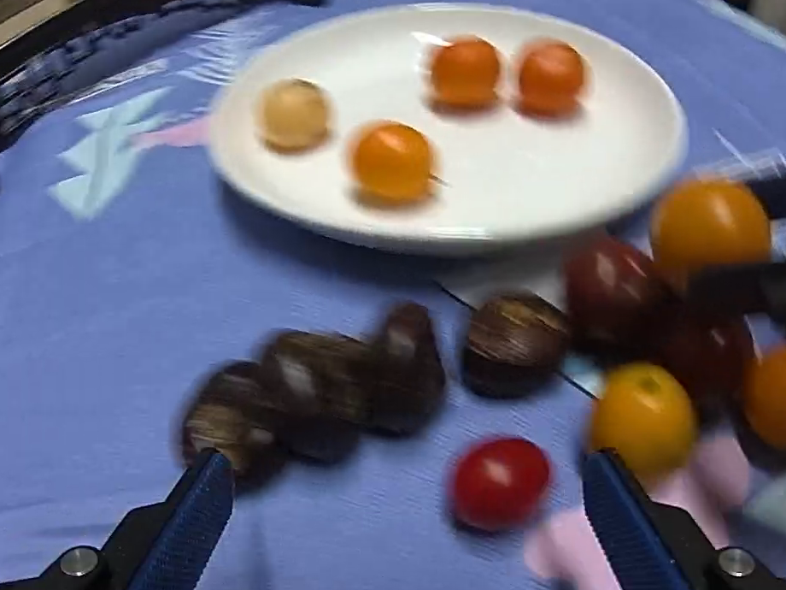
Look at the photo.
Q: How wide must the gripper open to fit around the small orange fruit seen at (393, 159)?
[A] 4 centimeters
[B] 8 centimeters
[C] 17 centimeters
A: [A]
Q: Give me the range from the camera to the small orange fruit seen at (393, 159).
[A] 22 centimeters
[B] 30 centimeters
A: [A]
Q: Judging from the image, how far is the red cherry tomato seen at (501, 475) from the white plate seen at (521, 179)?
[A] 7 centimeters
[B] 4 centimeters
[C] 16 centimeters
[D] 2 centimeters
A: [C]
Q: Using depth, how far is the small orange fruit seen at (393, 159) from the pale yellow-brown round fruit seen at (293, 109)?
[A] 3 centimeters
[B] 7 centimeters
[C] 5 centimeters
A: [B]
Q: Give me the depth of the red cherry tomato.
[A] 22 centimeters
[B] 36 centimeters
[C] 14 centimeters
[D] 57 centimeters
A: [C]
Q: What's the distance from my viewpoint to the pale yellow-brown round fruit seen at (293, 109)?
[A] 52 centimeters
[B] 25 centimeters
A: [B]
